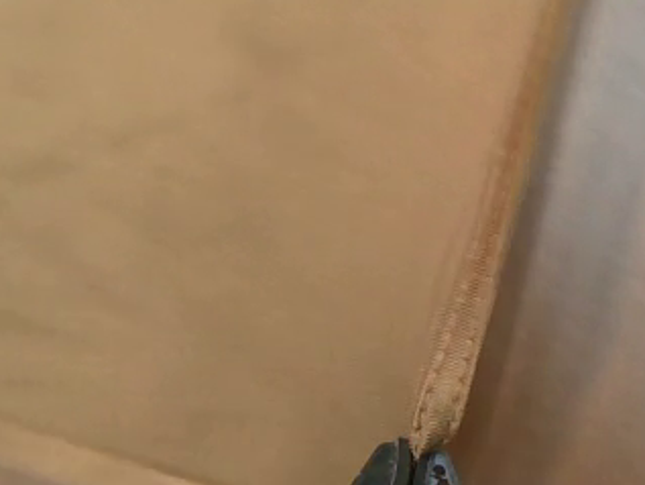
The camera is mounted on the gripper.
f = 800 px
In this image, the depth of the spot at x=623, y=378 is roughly 151 mm.
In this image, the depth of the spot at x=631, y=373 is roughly 151 mm.
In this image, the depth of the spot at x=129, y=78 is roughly 179 mm.
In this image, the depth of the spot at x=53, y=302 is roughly 187 mm.
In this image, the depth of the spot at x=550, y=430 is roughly 156 mm.
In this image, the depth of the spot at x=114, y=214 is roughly 182 mm.
